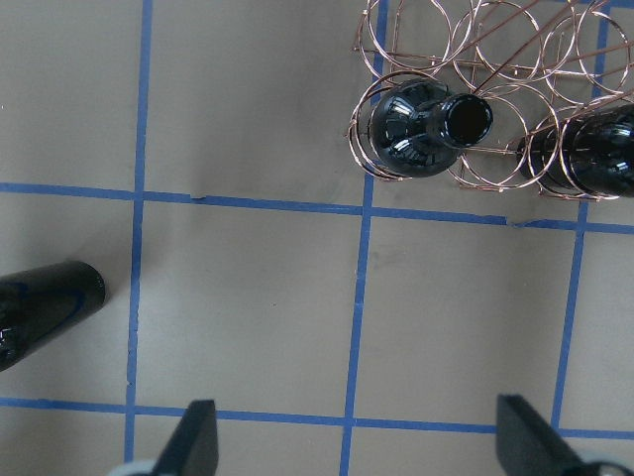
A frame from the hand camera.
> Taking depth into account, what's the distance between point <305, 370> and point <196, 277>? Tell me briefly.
15.9 centimetres or so.
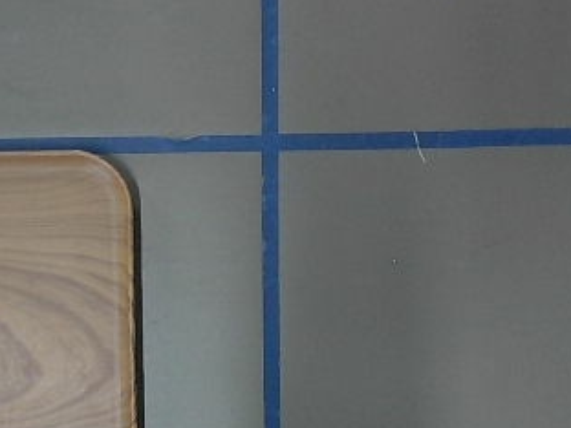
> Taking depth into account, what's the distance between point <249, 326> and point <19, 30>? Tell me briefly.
22.0 centimetres or so.
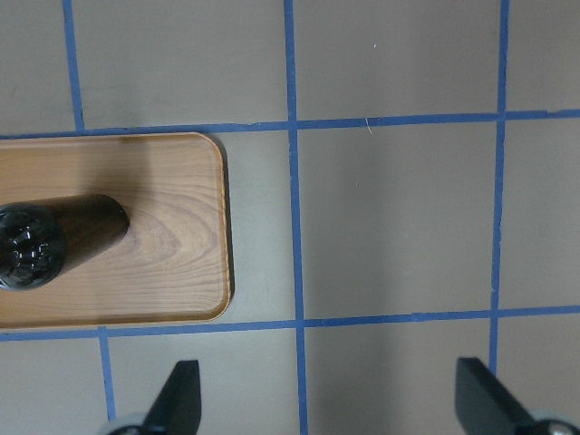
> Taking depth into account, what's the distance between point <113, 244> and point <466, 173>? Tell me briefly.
41.6 centimetres or so.
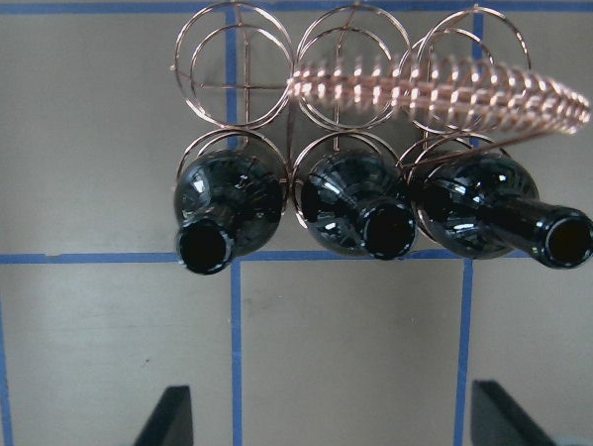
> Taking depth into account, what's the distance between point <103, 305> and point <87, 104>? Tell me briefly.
20.0 centimetres or so.
